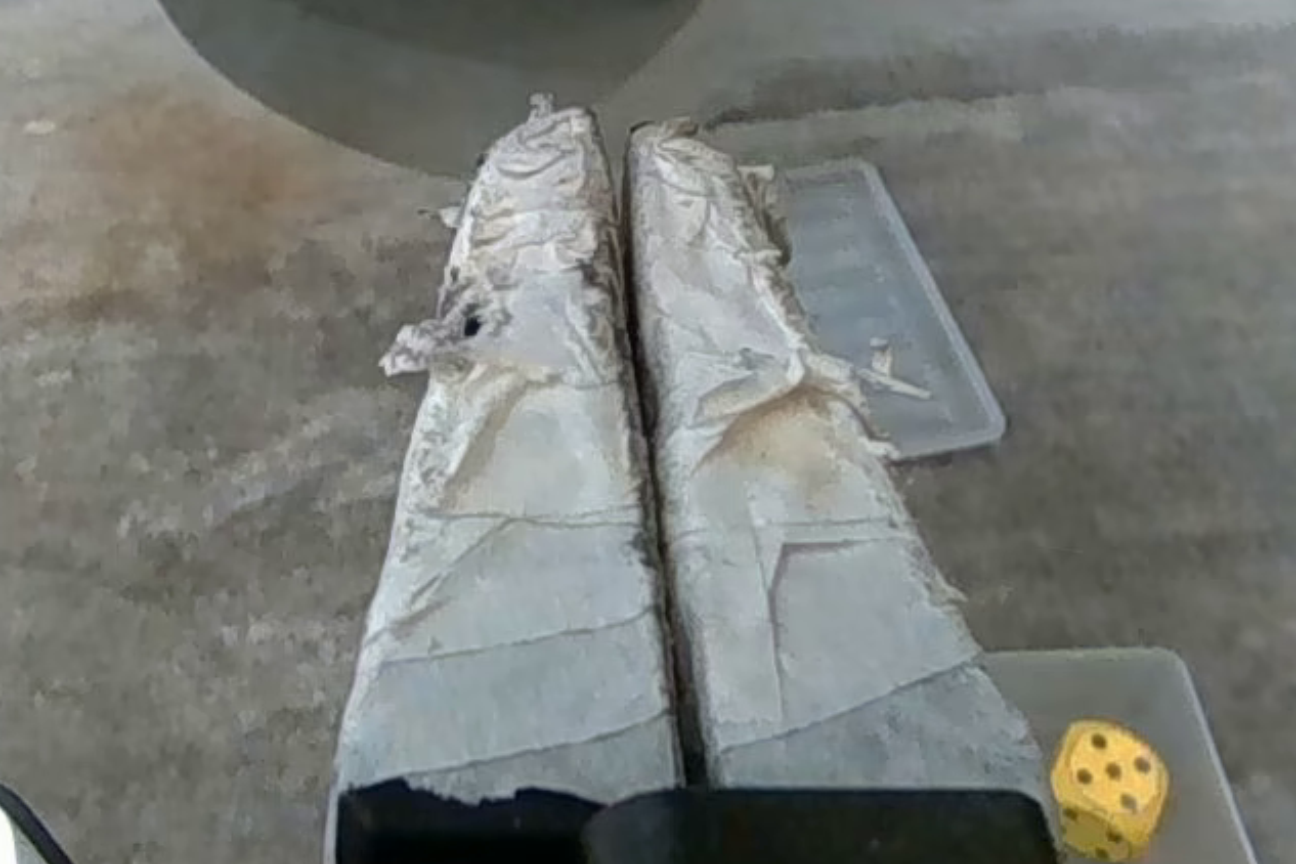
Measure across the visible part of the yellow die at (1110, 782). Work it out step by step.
Actual size ≈ 6.7 cm
Opposite edges: (1087, 857), (1127, 727)
Size in pixels = √((1127 - 1087)² + (857 - 727)²) = 136 px
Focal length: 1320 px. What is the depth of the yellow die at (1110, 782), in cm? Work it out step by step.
Depth = focal length · actual size / size in pixels = 1320 · 6.7 / 136 = 65.0 cm
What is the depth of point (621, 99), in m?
1.130
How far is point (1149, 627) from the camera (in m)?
0.770
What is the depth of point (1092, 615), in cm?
77.6
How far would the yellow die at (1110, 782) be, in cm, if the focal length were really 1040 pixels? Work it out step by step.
Depth = focal length · actual size / size in pixels = 1040 · 6.7 / 136 = 51.2 cm
